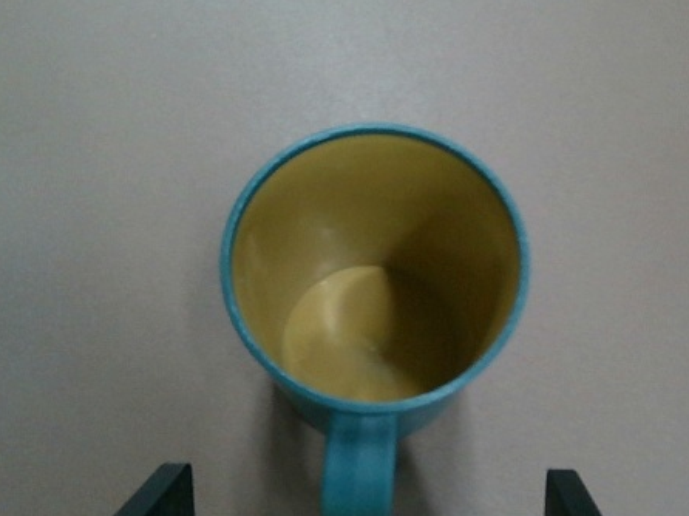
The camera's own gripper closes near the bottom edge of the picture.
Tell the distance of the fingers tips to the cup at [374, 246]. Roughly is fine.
0.11 meters
